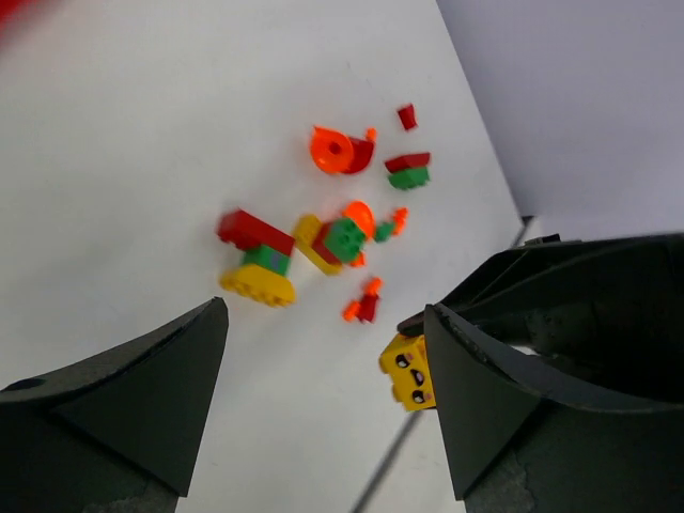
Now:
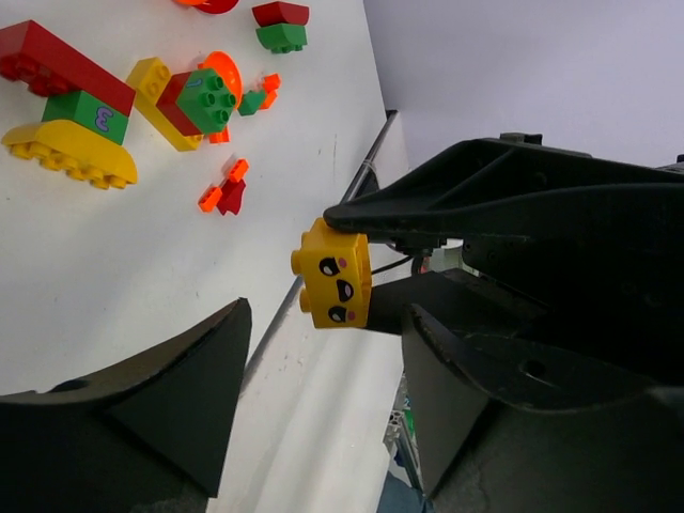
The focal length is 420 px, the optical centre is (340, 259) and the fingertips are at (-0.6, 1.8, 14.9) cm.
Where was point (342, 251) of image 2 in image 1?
[408, 348]
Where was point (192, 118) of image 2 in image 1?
[334, 252]
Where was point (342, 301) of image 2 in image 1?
[418, 386]
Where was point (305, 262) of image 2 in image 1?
[387, 363]
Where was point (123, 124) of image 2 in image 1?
[286, 262]
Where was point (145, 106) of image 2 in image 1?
[303, 247]
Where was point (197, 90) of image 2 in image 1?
[336, 233]
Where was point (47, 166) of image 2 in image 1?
[241, 294]
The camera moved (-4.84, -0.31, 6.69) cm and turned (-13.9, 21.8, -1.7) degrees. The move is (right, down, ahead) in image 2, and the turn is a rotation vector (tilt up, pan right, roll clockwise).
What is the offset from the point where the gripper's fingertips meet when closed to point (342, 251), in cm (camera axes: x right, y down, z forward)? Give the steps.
Same point in image 1: (408, 348)
Lens distortion: small
Without the rotation = (408, 348) rotated by (13.9, -21.8, 1.7) degrees = (244, 244)
Parallax in x = 244 - 342 = -98 px
Pixels from centre = 244 - 340 = -96 px
Depth = (focal length * move right - pixels from centre * move ahead) / parallax = (420 * (-4.84) - (-96) * 6.69) / (-98) = (-2032.8 - (-642.24)) / (-98) = -1390.56 / (-98) = 14.2 cm
Right of the camera = (x - centre x) * depth / focal length = (342 - 340) * 14.2 / 420 = 0.1 cm
Down from the camera = (y - centre y) * depth / focal length = (251 - 259) * 14.2 / 420 = -0.3 cm
From the fingertips = (right, down, depth) - fingertips = (0.1, -0.3, 14.2) - (-0.6, 1.8, 14.9) = (0.7, -2.1, -0.7) cm
Would the fingertips close on that exact spot? no
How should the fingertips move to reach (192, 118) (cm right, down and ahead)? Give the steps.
Same point in image 1: (334, 252)
Lens distortion: small
Without the rotation = (334, 252) rotated by (13.9, -21.8, 1.7) degrees = (163, 138)
Parallax in x = 163 - 192 = -29 px
Pixels from centre = 163 - 340 = -177 px
Depth = (focal length * move right - pixels from centre * move ahead) / parallax = (420 * (-4.84) - (-177) * 6.69) / (-29) = (-2032.8 - (-1184.13)) / (-29) = -848.67 / (-29) = 29.3 cm
Right of the camera = (x - centre x) * depth / focal length = (192 - 340) * 29.3 / 420 = -10.3 cm
Down from the camera = (y - centre y) * depth / focal length = (118 - 259) * 29.3 / 420 = -9.8 cm
From the fingertips = (right, down, depth) - fingertips = (-10.3, -9.8, 29.3) - (-0.6, 1.8, 14.9) = (-9.7, -11.6, 14.4) cm
Would the fingertips close on that exact spot? no
